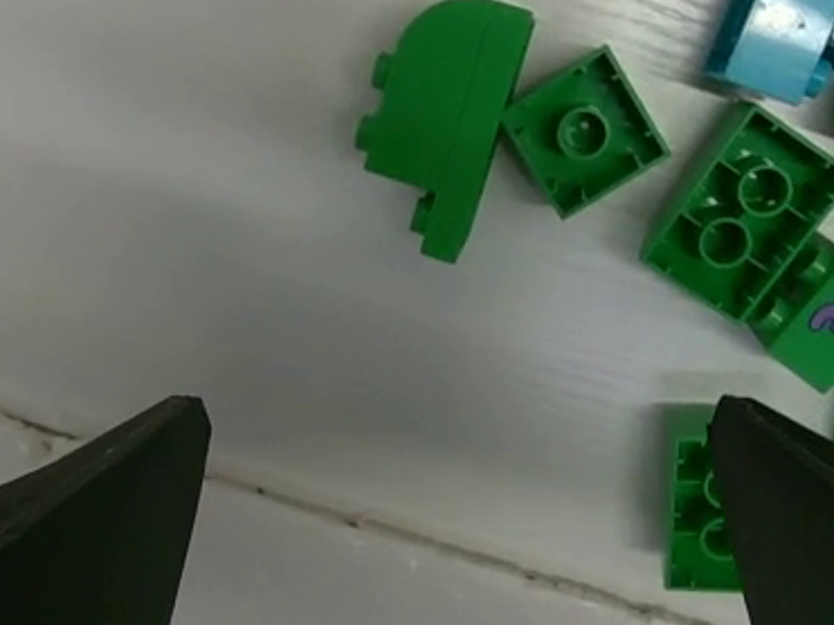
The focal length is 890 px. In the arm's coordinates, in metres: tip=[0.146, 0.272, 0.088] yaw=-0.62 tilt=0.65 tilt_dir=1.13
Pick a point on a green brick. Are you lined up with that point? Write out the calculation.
Green brick: pixel (583, 136)
Where the gripper would land if lowered vertically: (508, 282)
Offset right in the image ≈ 0.021 m
Offset up in the image ≈ 0.042 m
Image right, in the arm's axes = (cos(yaw), sin(yaw)) = (cos(-0.62), sin(-0.62)) = (0.814, -0.581)
Image up, in the arm's axes = (-sin(yaw), cos(yaw)) = (0.581, 0.814)
Move = offset right × image right + offset up × image up = 0.021 × (0.814, -0.581) + 0.042 × (0.581, 0.814) = (0.041, 0.022) m
Target = tip + move = (0.146, 0.272) + (0.041, 0.022) = (0.187, 0.294) m
Length of the move = √(0.041² + 0.022²) = 0.047 m
Lined up (within 0.02 m)? 0.047 ≥ 0.02, so no
